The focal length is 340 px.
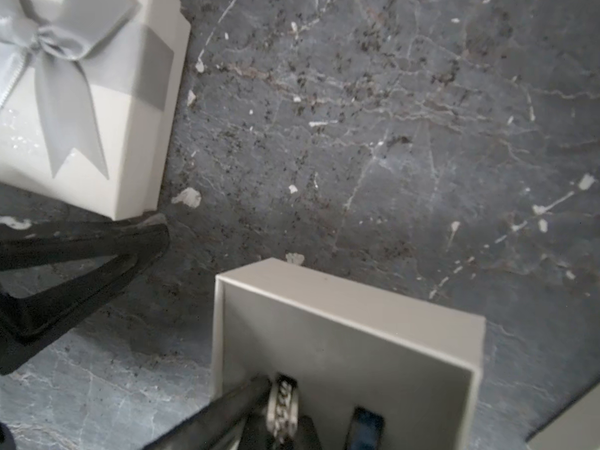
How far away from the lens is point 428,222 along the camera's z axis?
13.8 cm

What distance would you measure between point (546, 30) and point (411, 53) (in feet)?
0.158

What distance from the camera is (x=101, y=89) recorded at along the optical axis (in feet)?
0.350

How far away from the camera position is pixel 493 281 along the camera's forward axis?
5.44 inches

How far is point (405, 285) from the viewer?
14.1cm

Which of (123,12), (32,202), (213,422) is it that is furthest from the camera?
(32,202)

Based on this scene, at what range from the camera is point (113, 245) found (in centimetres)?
12.0

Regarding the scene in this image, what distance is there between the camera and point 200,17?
0.455 ft

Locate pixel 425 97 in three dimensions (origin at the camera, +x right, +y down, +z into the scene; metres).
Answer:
(0.049, -0.046, 0.135)

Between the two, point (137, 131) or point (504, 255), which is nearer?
point (137, 131)

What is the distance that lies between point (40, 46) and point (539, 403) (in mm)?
224

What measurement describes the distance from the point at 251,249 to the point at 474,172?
0.311 ft

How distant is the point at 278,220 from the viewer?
0.143 metres

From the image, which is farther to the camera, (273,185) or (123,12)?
(273,185)

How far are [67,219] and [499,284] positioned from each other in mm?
190

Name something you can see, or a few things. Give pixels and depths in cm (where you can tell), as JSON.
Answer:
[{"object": "white lift-off lid box", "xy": [348, 312]}, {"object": "grey bow", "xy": [52, 79], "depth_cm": 10.7}, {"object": "chain-patterned band", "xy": [282, 403]}]

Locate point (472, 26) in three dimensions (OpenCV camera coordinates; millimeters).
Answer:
(64, -69, 132)

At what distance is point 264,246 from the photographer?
5.66 inches
